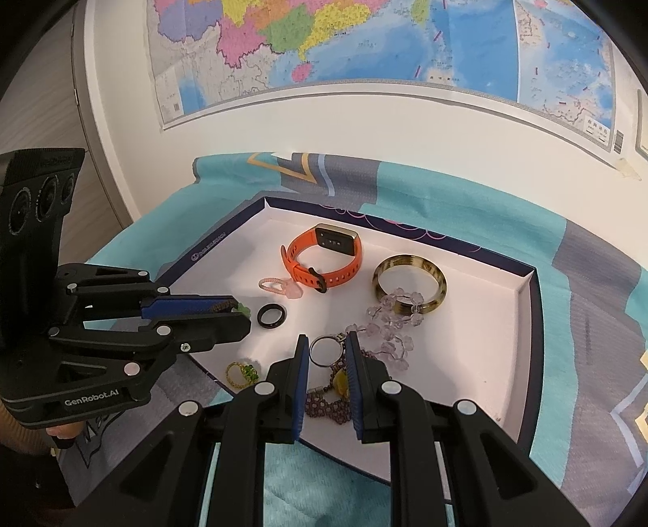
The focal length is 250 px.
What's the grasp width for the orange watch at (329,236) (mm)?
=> It's about 68 mm across.
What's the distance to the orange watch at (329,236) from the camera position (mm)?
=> About 227 mm.
